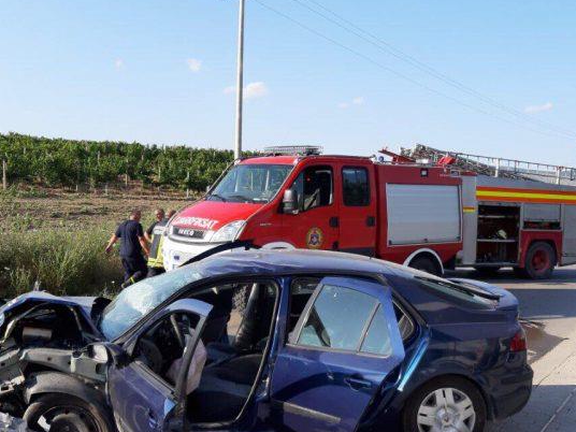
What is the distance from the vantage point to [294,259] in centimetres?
451

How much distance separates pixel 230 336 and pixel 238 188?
4.70 m

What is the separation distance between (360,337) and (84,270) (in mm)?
7410

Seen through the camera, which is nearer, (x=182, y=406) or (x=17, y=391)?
(x=182, y=406)

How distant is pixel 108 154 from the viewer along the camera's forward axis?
4611 cm

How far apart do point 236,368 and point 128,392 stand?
119cm

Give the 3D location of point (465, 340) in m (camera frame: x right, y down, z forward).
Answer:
(1.25, 0.87, 4.26)

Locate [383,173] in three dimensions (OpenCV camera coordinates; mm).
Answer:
(1578, -703, 10074)

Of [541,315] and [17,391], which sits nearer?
[17,391]

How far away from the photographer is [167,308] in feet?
12.7

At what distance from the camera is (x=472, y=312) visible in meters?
4.44

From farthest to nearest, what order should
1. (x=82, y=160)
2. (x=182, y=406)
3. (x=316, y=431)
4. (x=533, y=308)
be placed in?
(x=82, y=160), (x=533, y=308), (x=316, y=431), (x=182, y=406)

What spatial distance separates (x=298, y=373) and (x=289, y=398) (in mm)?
162

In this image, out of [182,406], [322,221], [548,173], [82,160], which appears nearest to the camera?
[182,406]

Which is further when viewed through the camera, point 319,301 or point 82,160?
point 82,160

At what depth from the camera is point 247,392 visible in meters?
4.17

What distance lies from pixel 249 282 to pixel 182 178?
127ft

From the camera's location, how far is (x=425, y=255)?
425 inches

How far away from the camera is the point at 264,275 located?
4.16 m

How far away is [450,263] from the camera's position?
11.7m

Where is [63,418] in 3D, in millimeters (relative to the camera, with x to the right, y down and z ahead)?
(-1413, 1278, 3852)

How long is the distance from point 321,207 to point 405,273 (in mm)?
4545

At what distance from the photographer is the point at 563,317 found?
998 centimetres
